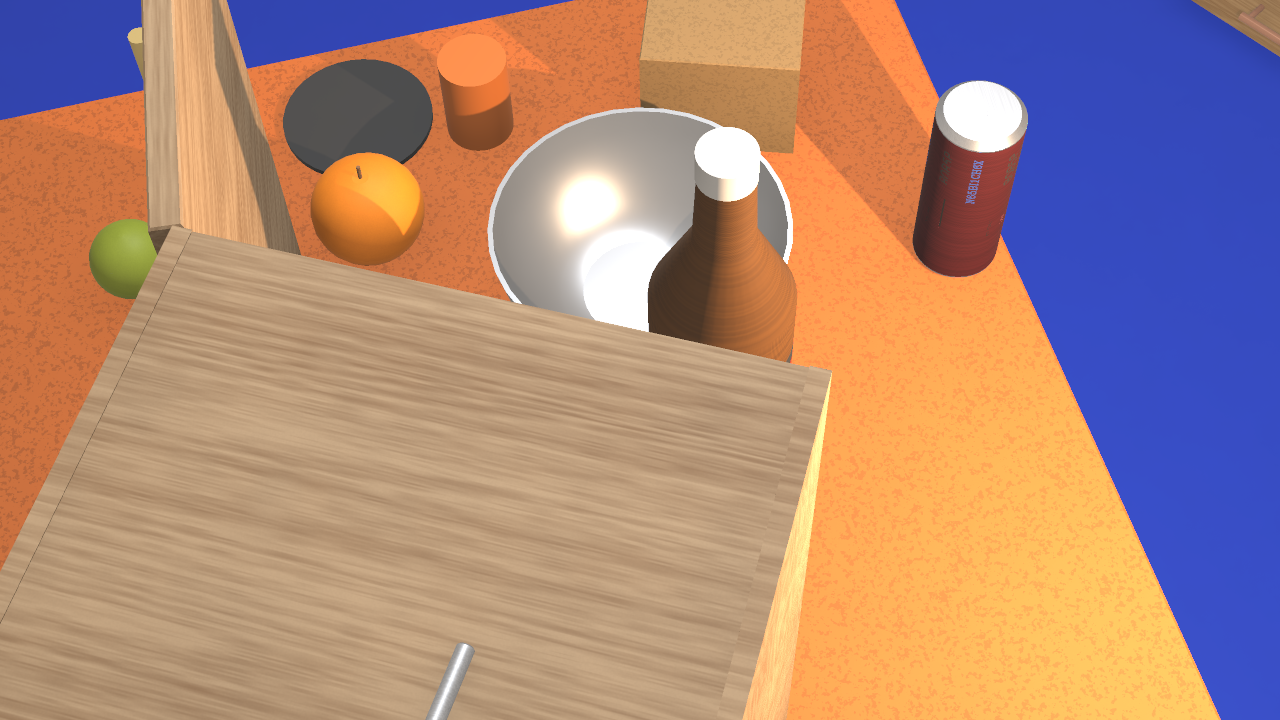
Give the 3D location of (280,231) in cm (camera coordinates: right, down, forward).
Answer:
(-20.9, -7.5, 109.7)

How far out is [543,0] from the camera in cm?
245.8

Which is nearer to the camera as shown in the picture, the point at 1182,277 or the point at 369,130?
the point at 369,130

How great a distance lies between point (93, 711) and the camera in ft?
2.093

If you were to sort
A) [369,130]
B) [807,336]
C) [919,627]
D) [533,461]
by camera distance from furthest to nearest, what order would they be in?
[369,130] → [807,336] → [919,627] → [533,461]

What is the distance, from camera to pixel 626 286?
1.182 m

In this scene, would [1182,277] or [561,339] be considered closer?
[561,339]

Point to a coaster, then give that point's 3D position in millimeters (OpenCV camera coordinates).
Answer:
(357,113), at (-188, -164, 1260)

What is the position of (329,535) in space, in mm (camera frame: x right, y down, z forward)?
(-110, 62, 672)

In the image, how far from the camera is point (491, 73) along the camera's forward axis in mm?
1197

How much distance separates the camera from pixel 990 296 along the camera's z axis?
1.178 m

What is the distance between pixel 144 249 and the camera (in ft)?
3.786

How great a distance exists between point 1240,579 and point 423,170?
1.149 m

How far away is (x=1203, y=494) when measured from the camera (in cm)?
205.9

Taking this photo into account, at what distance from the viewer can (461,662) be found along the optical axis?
0.638 m

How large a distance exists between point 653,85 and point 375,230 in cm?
19.9

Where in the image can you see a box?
[726,64]

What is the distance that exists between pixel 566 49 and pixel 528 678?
0.725 metres

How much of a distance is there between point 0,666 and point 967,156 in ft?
2.080
